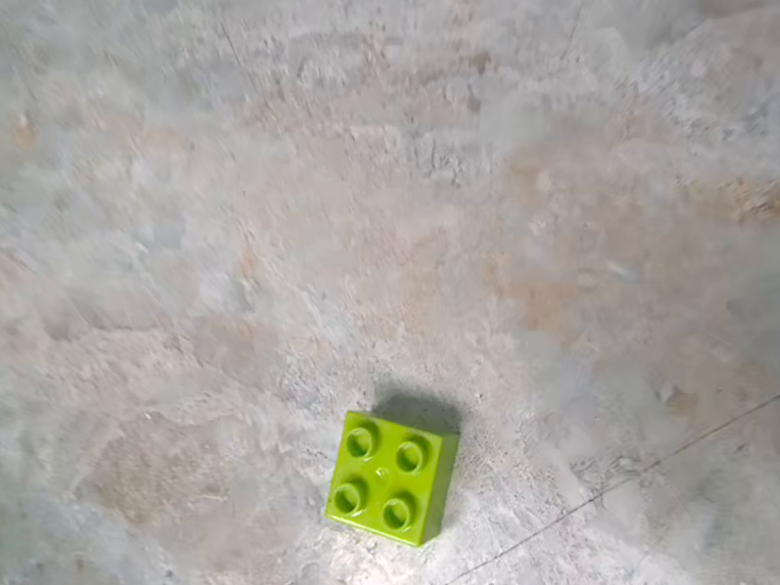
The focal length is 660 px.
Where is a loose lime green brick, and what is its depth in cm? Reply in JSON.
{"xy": [395, 475], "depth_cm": 19.8}
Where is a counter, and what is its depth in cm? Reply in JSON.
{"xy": [524, 101], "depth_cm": 21.1}
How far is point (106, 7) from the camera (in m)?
0.25
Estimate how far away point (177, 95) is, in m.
0.24
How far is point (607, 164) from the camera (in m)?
0.20
